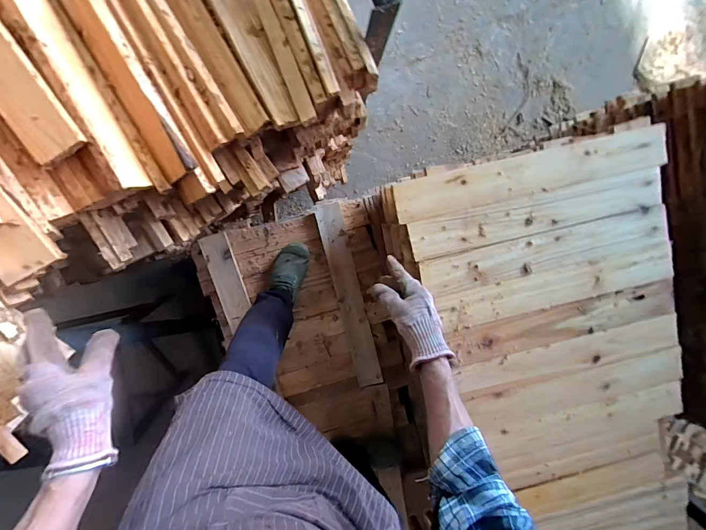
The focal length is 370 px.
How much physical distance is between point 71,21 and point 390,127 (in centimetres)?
178.2

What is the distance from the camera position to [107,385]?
394mm

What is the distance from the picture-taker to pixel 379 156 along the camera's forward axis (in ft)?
7.199

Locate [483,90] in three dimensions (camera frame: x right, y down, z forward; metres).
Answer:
(0.812, -1.090, 2.286)

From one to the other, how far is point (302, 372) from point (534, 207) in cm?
78.8

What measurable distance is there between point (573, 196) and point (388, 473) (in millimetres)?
958

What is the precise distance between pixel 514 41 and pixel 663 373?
7.519ft

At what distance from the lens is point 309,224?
40.83 inches

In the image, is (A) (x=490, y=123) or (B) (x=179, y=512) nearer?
(B) (x=179, y=512)

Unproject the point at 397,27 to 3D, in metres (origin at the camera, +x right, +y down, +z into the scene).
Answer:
(0.262, -1.407, 2.170)

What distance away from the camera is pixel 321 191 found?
1.346 metres

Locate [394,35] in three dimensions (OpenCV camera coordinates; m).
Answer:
(0.241, -1.348, 2.148)

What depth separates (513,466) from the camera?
0.744 meters

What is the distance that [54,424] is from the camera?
0.355 meters

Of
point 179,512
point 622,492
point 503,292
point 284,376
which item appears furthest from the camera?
point 284,376

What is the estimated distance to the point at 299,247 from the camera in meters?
1.039

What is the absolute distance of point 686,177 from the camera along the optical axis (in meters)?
1.080

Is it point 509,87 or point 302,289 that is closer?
point 302,289

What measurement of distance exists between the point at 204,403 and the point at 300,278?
1.738 ft

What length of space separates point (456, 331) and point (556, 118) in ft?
7.511

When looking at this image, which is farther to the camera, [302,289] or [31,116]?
[302,289]

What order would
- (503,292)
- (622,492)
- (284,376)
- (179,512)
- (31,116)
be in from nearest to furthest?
(179,512)
(31,116)
(503,292)
(622,492)
(284,376)

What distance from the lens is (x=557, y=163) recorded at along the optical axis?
660 millimetres
